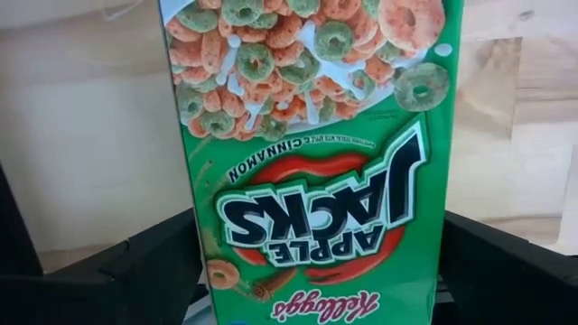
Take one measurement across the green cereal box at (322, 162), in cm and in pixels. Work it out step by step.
True size ≈ 7.0 cm
Edge pixels: (188, 162), (448, 162)
Apparent size = 448 - 188 = 260 px
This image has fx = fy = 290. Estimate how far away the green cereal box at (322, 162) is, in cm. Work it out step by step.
Distance = focal length × true size / apparent size = 290 × 7.0 / 260 = 7.8 cm
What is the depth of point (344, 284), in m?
0.089
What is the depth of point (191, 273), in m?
0.090
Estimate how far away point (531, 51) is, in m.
0.113
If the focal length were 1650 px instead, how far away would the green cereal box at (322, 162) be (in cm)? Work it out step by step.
Distance = focal length × true size / apparent size = 1650 × 7.0 / 260 = 44.4 cm
